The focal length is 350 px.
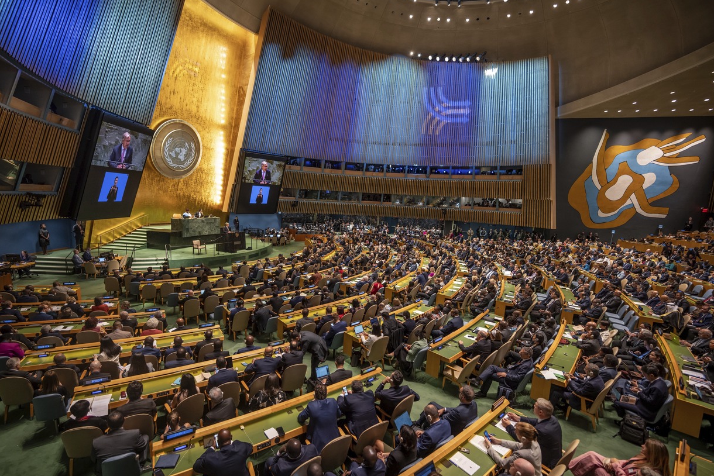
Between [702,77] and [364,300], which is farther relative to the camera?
[702,77]

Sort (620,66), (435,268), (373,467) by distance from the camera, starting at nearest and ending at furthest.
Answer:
(373,467) < (435,268) < (620,66)

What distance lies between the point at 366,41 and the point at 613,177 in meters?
21.0

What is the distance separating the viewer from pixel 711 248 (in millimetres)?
16992

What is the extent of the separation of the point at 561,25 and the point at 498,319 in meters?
25.2

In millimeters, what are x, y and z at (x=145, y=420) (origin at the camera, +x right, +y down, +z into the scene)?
(-2444, 2103, 3974)

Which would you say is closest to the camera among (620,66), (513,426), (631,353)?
(513,426)

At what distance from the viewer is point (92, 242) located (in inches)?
620

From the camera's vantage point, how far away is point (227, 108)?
22863 mm

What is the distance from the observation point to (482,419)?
14.3 ft

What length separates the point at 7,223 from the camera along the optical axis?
11.5 m

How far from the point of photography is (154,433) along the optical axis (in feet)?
13.9

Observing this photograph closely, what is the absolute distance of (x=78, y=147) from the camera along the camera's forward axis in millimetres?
13425

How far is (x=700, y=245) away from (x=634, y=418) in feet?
59.7

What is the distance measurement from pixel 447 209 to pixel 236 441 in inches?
1129

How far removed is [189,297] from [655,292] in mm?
13116

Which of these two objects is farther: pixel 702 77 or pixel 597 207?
pixel 597 207

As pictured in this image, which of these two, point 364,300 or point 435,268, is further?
point 435,268

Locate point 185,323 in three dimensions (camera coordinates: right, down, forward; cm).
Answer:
(-406, 201, 817)

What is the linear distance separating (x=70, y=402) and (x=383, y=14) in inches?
1178

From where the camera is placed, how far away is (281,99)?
25.3m

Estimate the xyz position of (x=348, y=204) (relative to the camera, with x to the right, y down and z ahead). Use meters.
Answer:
(-0.78, -2.85, 30.58)

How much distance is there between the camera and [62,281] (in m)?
12.1
